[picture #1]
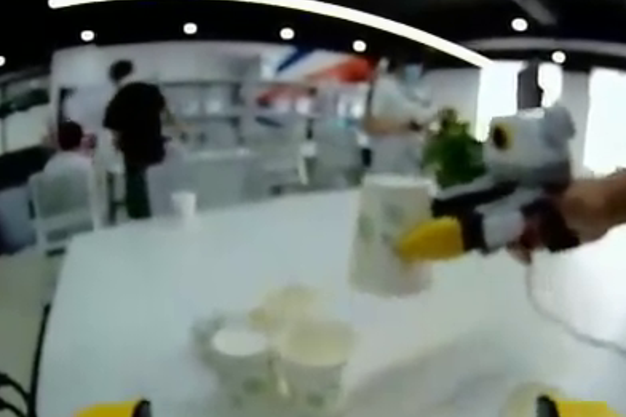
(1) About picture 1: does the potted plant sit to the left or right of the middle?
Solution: right
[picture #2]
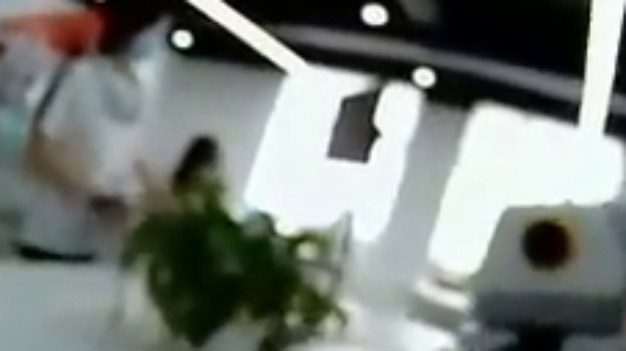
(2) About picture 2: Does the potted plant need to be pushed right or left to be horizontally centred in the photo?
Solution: right
